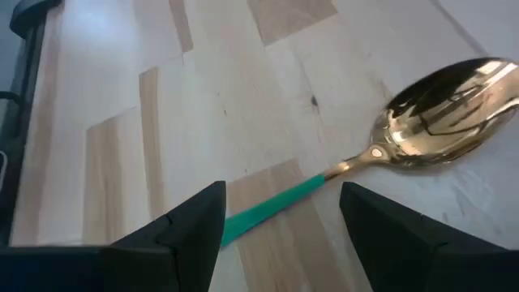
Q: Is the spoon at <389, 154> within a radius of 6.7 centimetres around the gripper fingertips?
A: yep
